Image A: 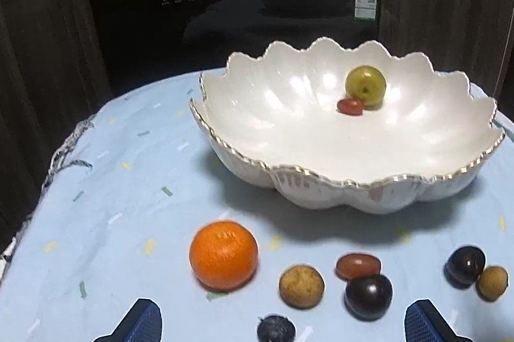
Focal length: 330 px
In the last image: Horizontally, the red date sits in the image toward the right.
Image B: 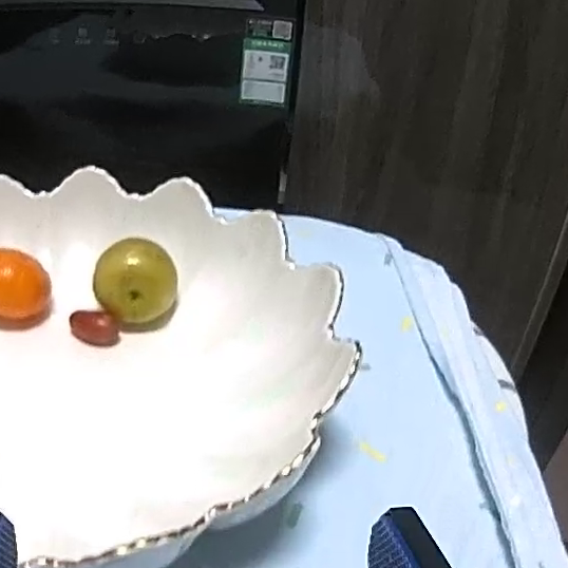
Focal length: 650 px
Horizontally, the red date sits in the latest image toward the left.
